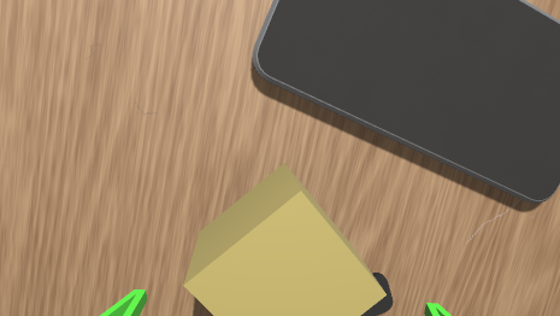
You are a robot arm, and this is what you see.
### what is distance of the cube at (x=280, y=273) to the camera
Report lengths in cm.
Approx. 12.2 centimetres

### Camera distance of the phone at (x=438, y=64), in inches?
Approx. 6.1 inches

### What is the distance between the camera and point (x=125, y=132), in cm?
Approx. 15.6 centimetres

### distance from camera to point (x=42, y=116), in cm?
Approx. 15.2 centimetres

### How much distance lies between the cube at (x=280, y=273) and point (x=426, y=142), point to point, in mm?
Approx. 85 millimetres

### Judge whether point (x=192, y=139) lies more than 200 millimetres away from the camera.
No

